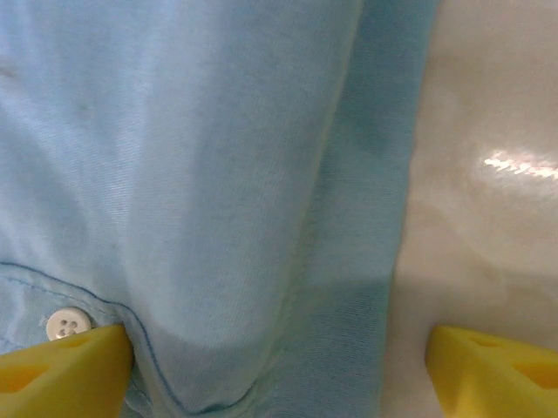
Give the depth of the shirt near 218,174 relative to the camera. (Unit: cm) 7.1 centimeters.
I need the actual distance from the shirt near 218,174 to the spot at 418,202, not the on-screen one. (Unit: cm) 4.9 centimeters.
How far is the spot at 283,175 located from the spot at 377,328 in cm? 5.1 centimeters.
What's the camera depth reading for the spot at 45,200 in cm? 10.3 centimeters.
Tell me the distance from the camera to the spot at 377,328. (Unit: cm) 9.3 centimeters.
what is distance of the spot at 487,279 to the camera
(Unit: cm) 8.3 centimeters.
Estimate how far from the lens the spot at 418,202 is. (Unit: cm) 8.4 centimeters.
